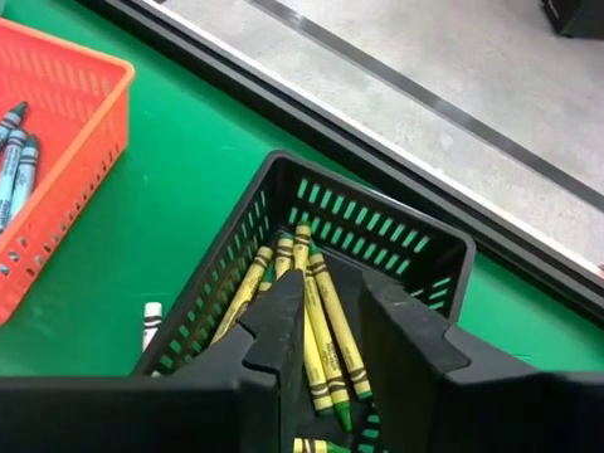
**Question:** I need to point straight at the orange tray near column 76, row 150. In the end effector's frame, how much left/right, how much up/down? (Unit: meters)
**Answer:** 0.115 meters to the left, 0.022 meters up

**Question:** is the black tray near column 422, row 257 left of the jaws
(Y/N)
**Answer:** N

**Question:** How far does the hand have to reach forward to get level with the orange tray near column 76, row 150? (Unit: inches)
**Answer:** 3.7 inches

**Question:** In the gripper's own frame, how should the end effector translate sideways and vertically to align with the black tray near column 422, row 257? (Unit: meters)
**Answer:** 0.053 meters to the right, 0.037 meters down

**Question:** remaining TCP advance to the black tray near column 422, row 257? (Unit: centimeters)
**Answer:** 10.2 centimeters

